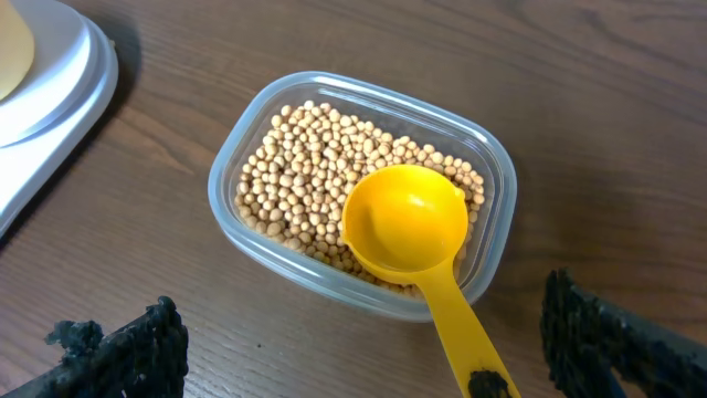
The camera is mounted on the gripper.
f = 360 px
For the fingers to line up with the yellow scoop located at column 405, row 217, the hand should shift 3 cm right.
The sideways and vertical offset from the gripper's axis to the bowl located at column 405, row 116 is 3 cm right and 2 cm up.
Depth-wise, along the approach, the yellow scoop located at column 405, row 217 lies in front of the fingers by 12 cm.
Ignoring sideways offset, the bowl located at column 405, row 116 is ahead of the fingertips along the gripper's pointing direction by 15 cm.
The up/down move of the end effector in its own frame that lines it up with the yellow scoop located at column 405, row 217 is 3 cm down.
